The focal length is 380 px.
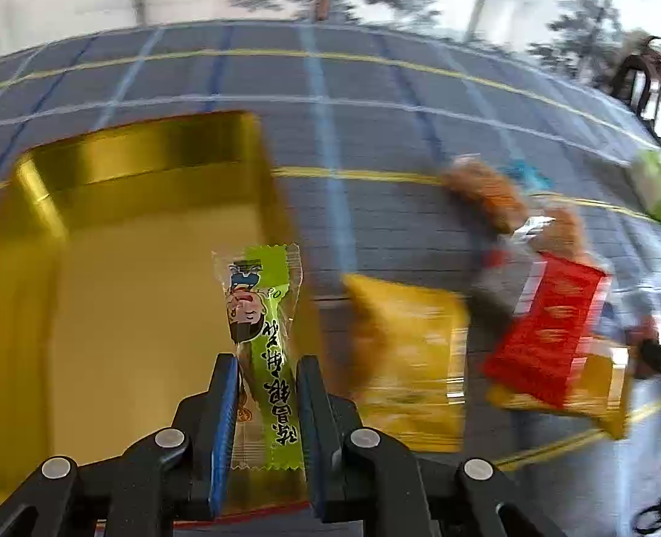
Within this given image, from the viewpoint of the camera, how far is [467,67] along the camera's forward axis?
455mm

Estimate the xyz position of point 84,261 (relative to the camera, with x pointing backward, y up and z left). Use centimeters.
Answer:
(-20.2, 0.5, 15.5)

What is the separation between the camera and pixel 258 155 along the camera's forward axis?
21.8cm

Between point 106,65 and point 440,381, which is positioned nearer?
point 440,381

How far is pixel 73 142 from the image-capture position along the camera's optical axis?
0.198 meters

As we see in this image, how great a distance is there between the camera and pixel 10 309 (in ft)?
0.551

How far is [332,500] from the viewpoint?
6.6 cm

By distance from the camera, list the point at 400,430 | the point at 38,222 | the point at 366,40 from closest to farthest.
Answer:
the point at 400,430
the point at 38,222
the point at 366,40

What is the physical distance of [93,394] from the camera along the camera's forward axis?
16.2cm

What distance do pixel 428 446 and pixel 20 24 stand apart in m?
1.209

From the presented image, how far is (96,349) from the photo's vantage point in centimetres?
17.5

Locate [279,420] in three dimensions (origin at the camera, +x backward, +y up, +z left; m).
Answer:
(-0.107, -0.046, 0.014)

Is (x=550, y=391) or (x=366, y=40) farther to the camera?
(x=366, y=40)

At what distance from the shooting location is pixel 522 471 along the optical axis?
0.177 meters

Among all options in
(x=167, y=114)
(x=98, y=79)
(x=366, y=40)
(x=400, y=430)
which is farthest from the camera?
(x=366, y=40)

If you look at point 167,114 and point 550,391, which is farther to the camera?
point 167,114

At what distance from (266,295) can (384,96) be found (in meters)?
0.312

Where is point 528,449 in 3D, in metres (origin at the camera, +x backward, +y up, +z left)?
(-0.184, -0.105, -0.122)

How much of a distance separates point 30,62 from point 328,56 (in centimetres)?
42.1

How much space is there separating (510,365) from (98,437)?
231 mm

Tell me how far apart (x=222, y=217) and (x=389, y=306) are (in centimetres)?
12.2

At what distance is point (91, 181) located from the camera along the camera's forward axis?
22.6 centimetres

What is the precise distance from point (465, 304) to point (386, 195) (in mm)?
98
